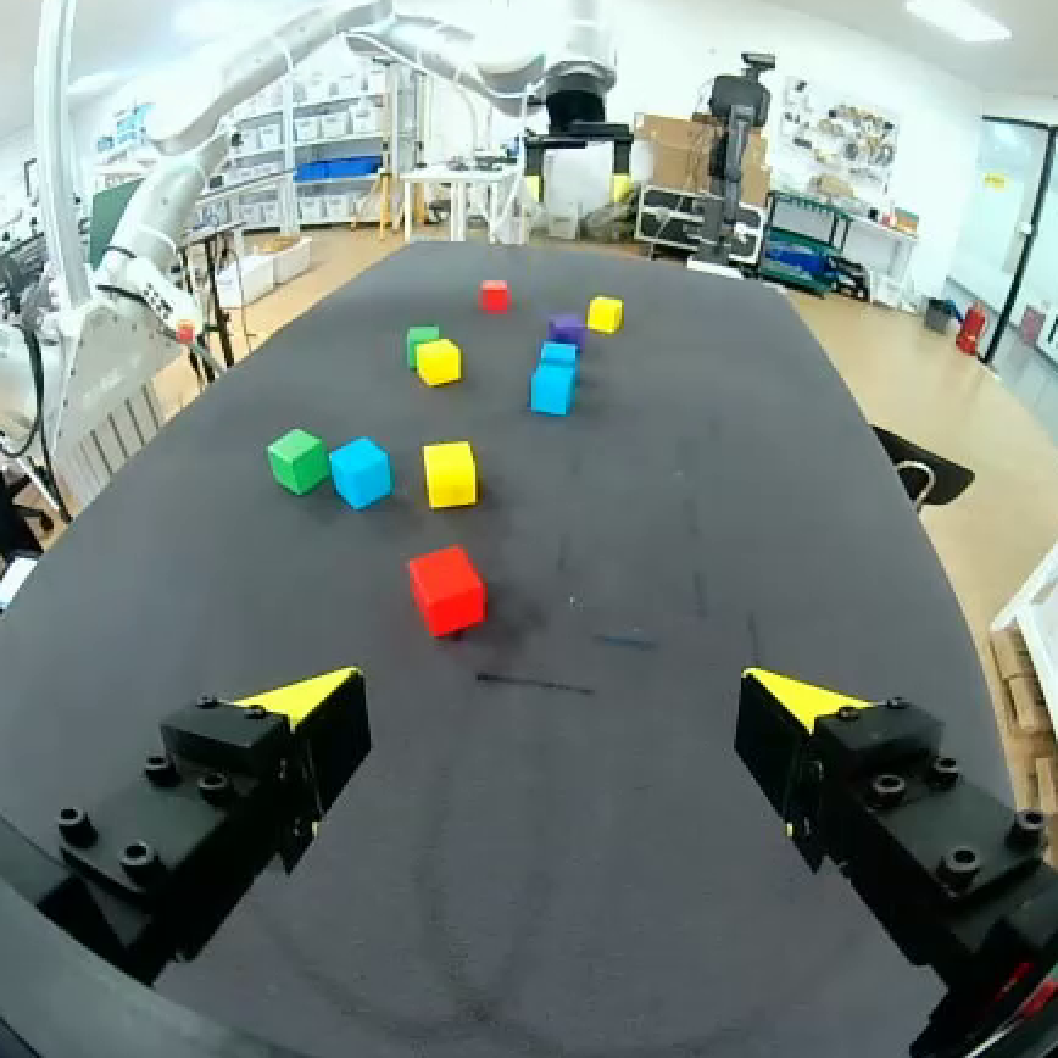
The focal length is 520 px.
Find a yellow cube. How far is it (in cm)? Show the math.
Position in the image: (449, 464)
Edges: (448, 445), (454, 506)
Apparent size = sqrt((454 - 448)^2 + (506 - 445)^2) = 61 px
Physical size: about 3.9 cm
Distance = focal length * physical size / apparent size = 520 * 3.9 / 61 = 33.2 cm
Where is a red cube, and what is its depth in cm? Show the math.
Position in the image: (444, 581)
Edges: (435, 551), (461, 628)
Apparent size = sqrt((461 - 435)^2 + (628 - 551)^2) = 81 px
Physical size: about 4.1 cm
Distance = focal length * physical size / apparent size = 520 * 4.1 / 81 = 26.3 cm
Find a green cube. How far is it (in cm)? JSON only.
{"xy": [298, 459], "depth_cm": 30.9}
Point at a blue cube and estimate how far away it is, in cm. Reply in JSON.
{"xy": [364, 476], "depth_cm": 30.9}
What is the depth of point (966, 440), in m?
2.151
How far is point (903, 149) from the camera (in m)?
3.156
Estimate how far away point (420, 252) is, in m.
0.779
